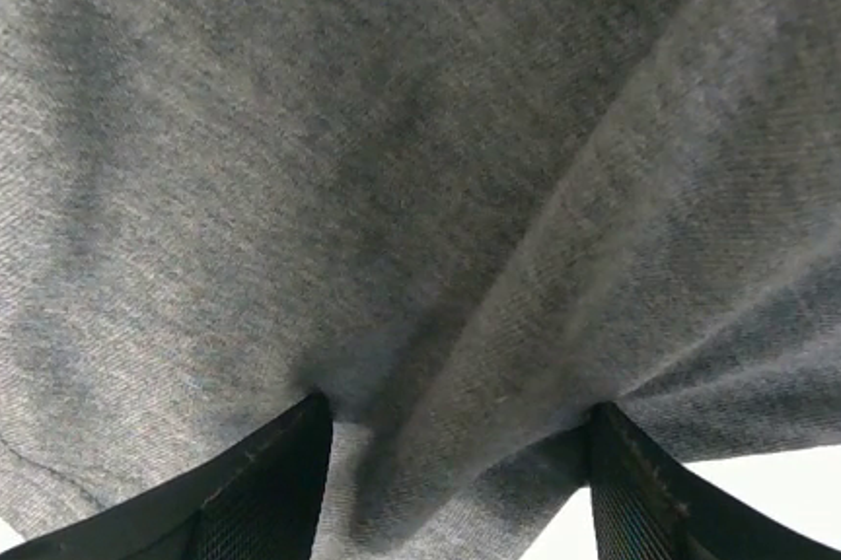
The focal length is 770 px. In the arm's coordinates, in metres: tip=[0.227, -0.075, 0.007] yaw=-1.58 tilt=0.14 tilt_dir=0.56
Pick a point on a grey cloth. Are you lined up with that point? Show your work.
Grey cloth: pixel (470, 142)
Going straight down, the gripper lands at: (453, 409)
Offset right in the image ≈ 0.003 m
Offset up in the image ≈ 0.058 m
Image right, in the arm's axes = (cos(yaw), sin(yaw)) = (cos(-1.58), sin(-1.58)) = (-0.009, -1.000)
Image up, in the arm's axes = (-sin(yaw), cos(yaw)) = (1.000, -0.009)
Move = offset right × image right + offset up × image up = 0.003 × (-0.009, -1.000) + 0.058 × (1.000, -0.009) = (0.058, -0.004) m
Target = tip + move = (0.227, -0.075) + (0.058, -0.004) = (0.285, -0.079) m
Distance to move = √(0.058² + (-0.004)²) = 0.058 m
Lined up (within 0.02 m)? 0.058 ≥ 0.02, so no
